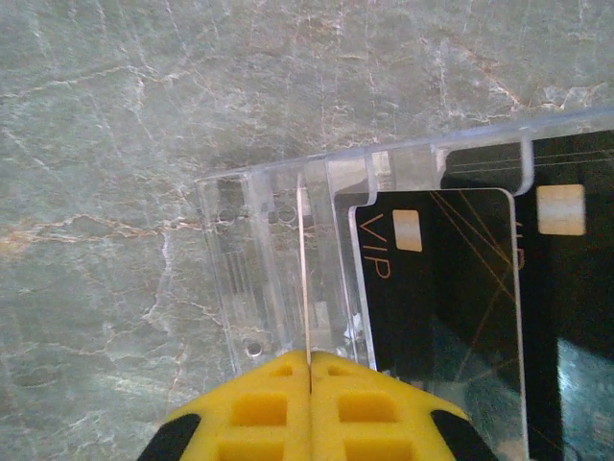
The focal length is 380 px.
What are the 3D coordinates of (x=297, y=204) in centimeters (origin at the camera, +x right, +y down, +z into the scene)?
(-0.6, -1.0, 16.3)

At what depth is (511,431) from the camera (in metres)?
0.102

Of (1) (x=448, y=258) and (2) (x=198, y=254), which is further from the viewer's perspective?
(2) (x=198, y=254)

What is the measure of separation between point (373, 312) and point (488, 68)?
0.120 meters

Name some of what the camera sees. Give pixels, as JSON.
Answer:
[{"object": "clear stand", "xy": [249, 269]}]

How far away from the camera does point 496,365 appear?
101 millimetres

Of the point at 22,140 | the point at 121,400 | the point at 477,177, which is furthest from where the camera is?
the point at 121,400

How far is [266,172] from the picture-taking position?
0.160 m

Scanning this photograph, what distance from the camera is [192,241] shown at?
0.527ft

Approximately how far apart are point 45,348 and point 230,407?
13.8 cm

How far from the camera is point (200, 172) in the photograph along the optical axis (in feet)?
0.512

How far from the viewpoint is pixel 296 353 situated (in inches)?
3.44

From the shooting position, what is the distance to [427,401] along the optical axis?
6.6cm

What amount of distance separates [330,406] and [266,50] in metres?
0.136

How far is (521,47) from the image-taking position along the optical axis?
164mm

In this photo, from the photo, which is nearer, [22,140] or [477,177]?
[477,177]

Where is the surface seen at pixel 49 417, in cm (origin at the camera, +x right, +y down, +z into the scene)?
(-11.7, 8.5, 16.6)
